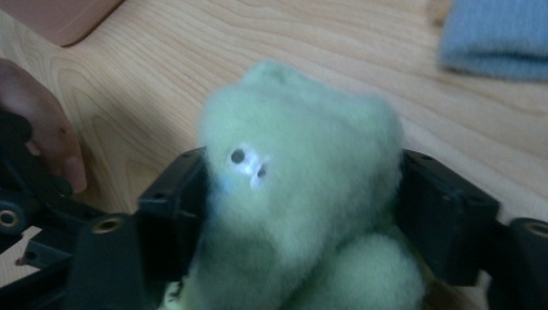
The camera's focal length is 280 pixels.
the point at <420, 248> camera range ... 2.9 in
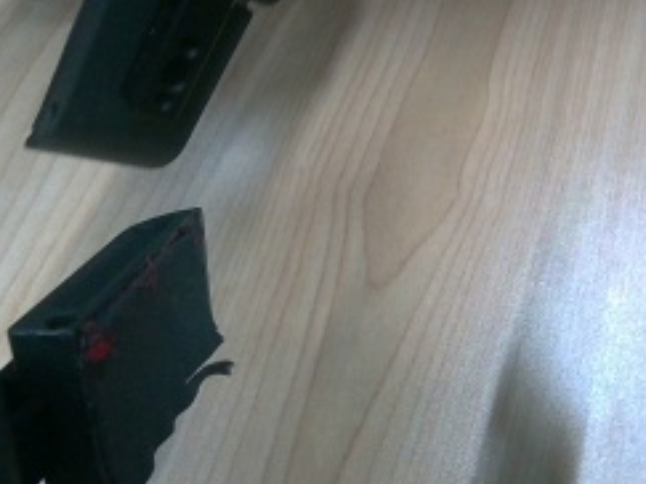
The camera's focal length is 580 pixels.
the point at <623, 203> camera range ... 5.5 in
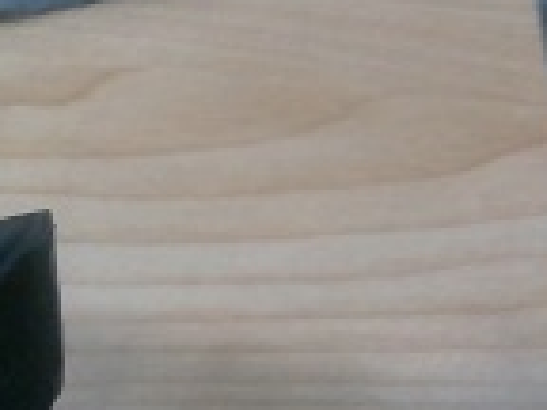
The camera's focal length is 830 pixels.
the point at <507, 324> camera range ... 5.4 in
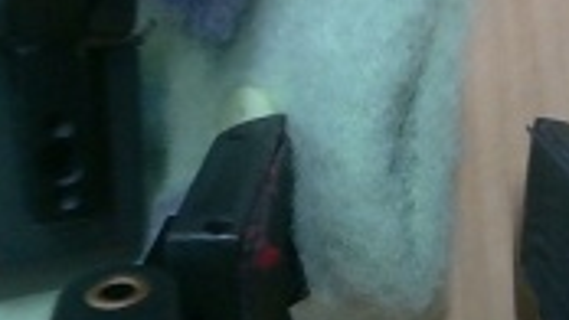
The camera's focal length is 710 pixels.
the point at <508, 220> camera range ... 4.4 in
